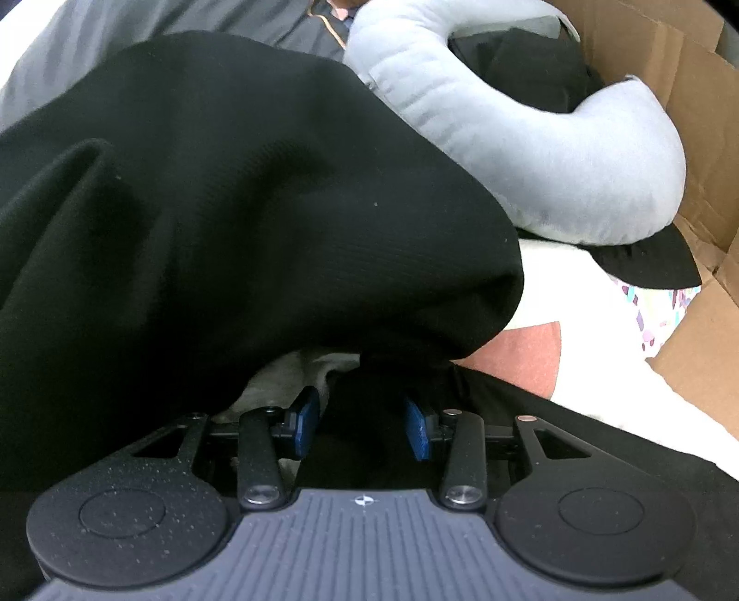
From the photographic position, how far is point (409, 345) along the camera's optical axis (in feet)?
0.511

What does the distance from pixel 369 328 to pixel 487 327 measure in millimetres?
52

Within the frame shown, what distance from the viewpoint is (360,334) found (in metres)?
0.149

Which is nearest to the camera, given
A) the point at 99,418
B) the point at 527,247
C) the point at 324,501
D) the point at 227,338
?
the point at 324,501

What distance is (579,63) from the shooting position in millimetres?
194

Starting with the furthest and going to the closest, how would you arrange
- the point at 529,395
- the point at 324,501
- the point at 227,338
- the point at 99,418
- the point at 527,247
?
1. the point at 527,247
2. the point at 529,395
3. the point at 227,338
4. the point at 99,418
5. the point at 324,501

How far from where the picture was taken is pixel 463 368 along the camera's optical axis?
0.578 feet

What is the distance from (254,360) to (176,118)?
0.108 metres

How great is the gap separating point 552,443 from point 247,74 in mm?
202

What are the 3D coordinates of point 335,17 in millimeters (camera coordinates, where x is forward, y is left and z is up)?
(256, 31, 290)

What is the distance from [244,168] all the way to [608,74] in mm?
322

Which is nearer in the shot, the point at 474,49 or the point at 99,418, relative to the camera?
the point at 99,418

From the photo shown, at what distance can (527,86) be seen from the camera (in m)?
0.188

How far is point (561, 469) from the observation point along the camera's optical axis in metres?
0.063

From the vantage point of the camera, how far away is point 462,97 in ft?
0.565

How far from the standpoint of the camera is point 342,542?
49mm

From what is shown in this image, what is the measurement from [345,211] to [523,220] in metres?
0.111

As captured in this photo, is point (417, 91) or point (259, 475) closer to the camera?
point (259, 475)

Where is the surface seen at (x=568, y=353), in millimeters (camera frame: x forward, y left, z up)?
(173, -114, -25)

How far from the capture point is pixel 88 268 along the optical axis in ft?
0.266

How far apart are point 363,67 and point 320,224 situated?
5.43 inches

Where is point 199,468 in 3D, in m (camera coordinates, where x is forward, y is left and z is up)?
(0.069, 0.039, -0.037)

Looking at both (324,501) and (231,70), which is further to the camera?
(231,70)
